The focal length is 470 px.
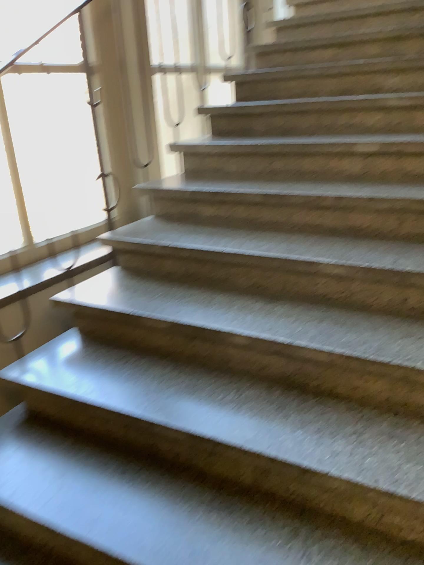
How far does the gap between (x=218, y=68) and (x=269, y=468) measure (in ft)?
9.05

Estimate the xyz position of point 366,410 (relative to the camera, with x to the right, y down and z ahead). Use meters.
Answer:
(0.46, 0.39, 1.38)

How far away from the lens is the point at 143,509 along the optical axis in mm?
1277

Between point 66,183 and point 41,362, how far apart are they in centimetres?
98

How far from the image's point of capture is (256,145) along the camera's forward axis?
2248 mm

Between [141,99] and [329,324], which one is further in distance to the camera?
[141,99]

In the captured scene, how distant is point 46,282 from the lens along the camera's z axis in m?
2.13

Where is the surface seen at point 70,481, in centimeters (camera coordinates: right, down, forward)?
(-42, 61, 139)

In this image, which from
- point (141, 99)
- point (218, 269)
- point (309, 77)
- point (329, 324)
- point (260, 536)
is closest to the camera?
point (260, 536)

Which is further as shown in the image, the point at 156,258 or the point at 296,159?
the point at 296,159

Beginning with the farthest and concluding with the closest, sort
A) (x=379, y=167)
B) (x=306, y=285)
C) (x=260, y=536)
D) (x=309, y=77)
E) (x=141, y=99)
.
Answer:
(x=309, y=77) → (x=141, y=99) → (x=379, y=167) → (x=306, y=285) → (x=260, y=536)

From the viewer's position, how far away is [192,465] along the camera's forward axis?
1357mm

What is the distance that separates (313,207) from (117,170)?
3.14 feet

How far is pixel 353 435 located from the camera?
50.0 inches

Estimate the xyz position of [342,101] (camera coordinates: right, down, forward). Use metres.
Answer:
(0.67, -0.90, 2.41)

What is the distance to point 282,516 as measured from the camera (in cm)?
124

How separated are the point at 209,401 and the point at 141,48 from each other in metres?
2.02

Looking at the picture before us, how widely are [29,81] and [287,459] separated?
199 centimetres

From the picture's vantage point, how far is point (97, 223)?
267cm

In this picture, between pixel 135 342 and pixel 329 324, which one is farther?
pixel 135 342

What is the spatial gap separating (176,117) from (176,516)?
8.45 feet

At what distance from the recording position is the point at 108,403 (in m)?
1.46

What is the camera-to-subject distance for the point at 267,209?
202 cm
